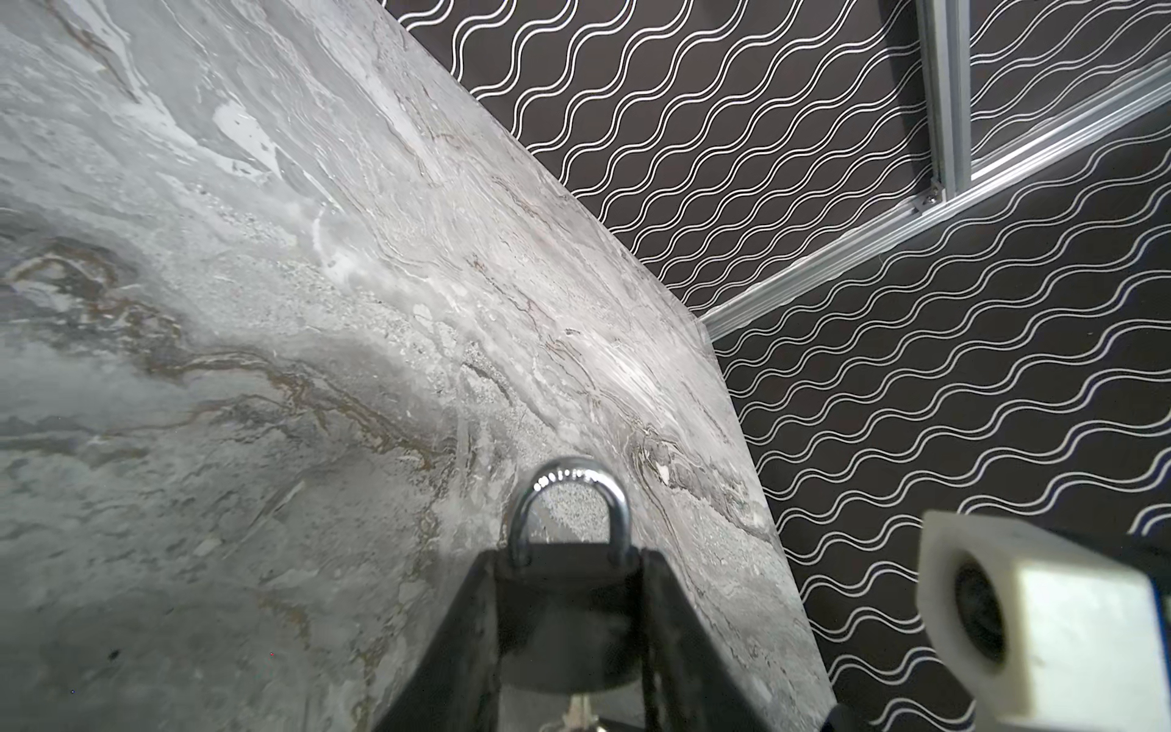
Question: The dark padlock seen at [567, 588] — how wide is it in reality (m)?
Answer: 0.030 metres

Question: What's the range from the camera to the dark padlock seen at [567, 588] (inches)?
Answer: 3.2 inches

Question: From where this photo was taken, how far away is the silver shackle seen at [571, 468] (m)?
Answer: 0.085 metres

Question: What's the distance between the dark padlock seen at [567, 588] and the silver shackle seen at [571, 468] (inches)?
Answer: 0.8 inches

